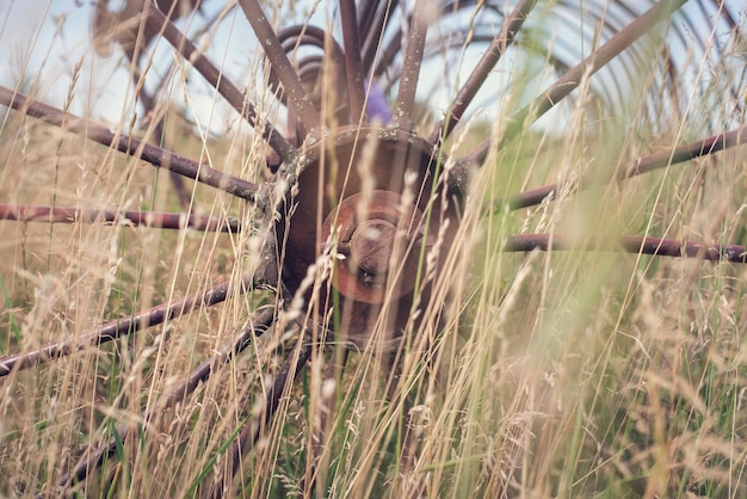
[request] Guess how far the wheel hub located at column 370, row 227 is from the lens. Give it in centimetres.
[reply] 81.1 cm.
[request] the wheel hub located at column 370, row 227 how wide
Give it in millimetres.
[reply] About 197 mm across.
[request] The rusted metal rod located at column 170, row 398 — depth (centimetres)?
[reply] Somewhere near 81.0 cm.
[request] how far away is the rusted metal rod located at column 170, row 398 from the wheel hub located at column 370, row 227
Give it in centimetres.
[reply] They're about 23.2 cm apart.
